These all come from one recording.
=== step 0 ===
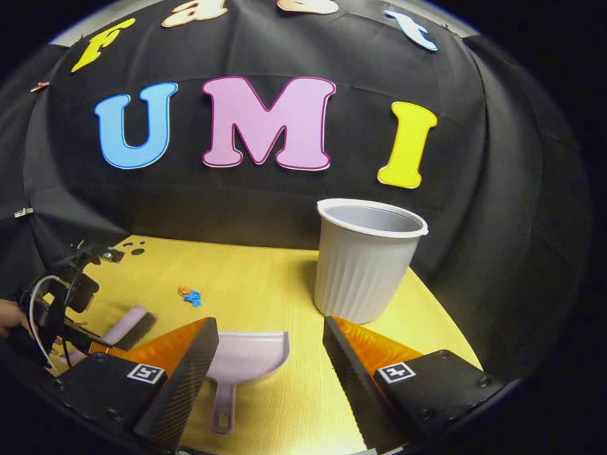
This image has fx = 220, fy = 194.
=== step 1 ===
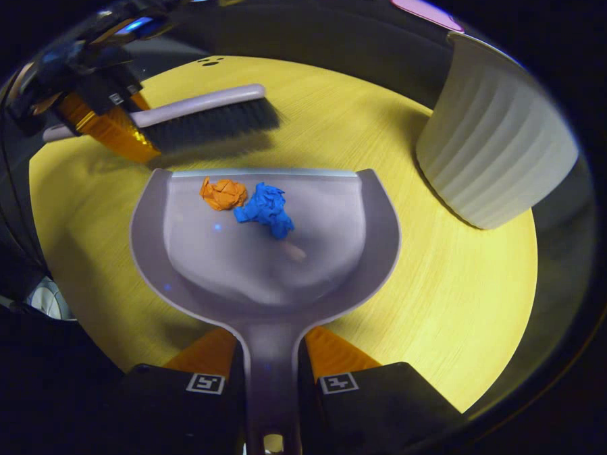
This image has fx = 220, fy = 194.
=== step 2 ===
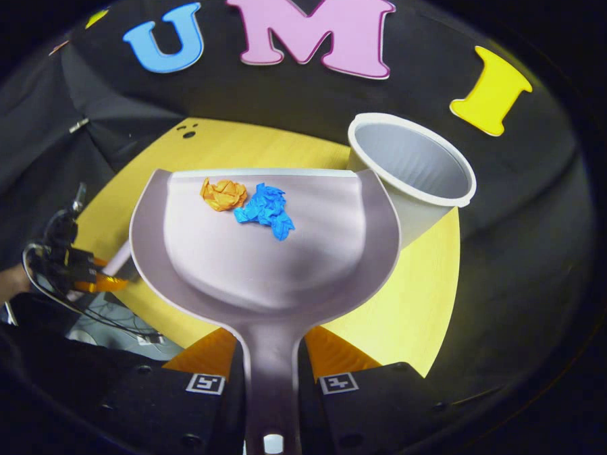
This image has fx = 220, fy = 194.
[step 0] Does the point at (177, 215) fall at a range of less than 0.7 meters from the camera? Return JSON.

{"value": true}

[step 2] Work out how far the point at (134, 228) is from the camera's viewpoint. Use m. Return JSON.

{"value_m": 0.117}

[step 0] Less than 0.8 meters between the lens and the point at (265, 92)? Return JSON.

{"value": true}

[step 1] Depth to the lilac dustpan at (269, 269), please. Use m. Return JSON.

{"value_m": 0.163}

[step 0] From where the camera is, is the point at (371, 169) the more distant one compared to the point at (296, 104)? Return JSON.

{"value": true}

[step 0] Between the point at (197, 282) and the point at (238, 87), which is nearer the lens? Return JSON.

{"value": "point at (238, 87)"}

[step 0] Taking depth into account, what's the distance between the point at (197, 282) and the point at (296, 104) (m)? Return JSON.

{"value_m": 0.554}

